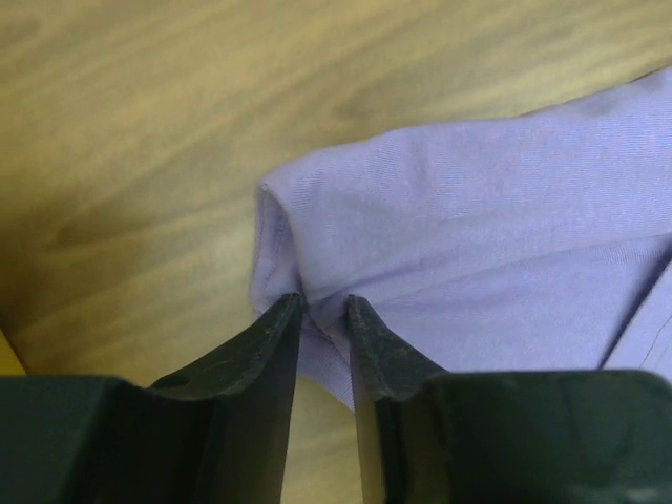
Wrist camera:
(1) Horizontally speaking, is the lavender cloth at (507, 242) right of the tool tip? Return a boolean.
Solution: true
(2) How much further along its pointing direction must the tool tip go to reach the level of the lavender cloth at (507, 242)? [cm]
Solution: 1.6cm
